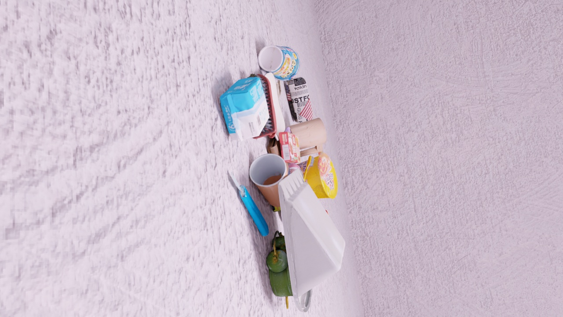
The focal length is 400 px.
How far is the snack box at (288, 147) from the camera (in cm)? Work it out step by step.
Edges: (287, 131), (291, 163)
True size ≈ 8.5 cm
Size in the image = √((291 - 287)² + (163 - 131)²) = 32 px
Depth = focal length × true size / size in the image = 400 × 8.5 / 32 = 106.2 cm
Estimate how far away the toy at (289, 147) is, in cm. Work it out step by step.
Edges: (288, 126), (294, 163)
True size ≈ 11.0 cm
Size in the image = √((294 - 288)² + (163 - 126)²) = 37 px
Depth = focal length × true size / size in the image = 400 × 11.0 / 37 = 118.9 cm
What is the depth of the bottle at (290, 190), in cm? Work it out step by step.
Edges: (301, 171), (280, 216)
True size ≈ 13.5 cm
Size in the image = √((301 - 280)² + (216 - 171)²) = 50 px
Depth = focal length × true size / size in the image = 400 × 13.5 / 50 = 108.0 cm
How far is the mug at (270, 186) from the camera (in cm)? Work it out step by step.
Edges: (271, 153), (271, 206)
True size ≈ 11.4 cm
Size in the image = 206 - 153 = 53 px
Depth = focal length × true size / size in the image = 400 × 11.4 / 53 = 86.0 cm
